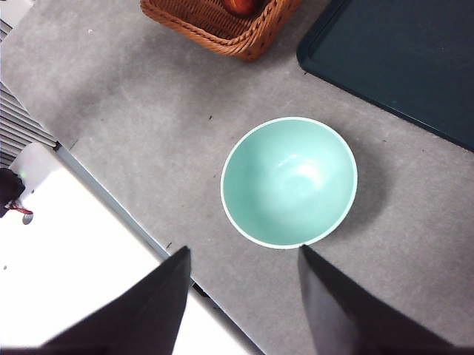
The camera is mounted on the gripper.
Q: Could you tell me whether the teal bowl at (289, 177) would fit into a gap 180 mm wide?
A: yes
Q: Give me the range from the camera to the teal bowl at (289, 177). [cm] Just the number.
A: 34.2
